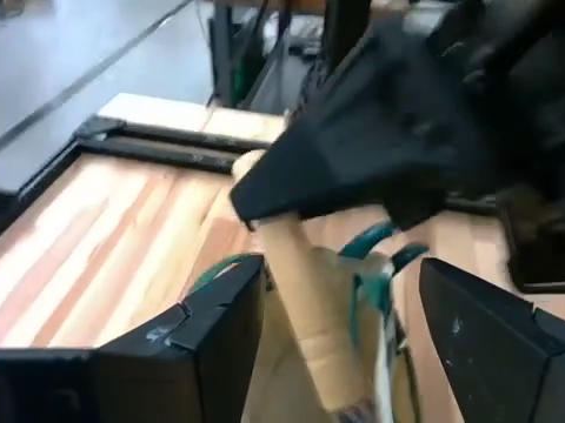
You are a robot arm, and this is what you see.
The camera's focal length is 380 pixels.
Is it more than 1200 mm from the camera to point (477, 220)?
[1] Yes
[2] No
2
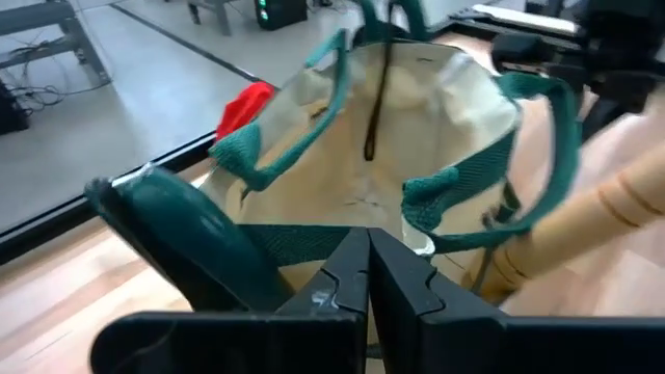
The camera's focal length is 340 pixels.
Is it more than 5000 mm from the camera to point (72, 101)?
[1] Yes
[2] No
2
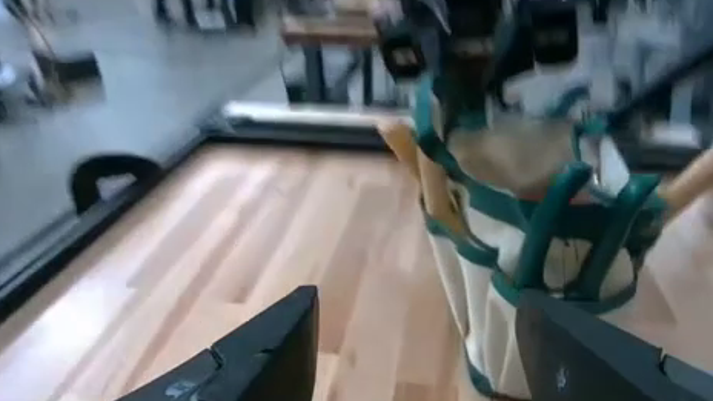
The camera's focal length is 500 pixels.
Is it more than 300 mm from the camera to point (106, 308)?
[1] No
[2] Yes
2
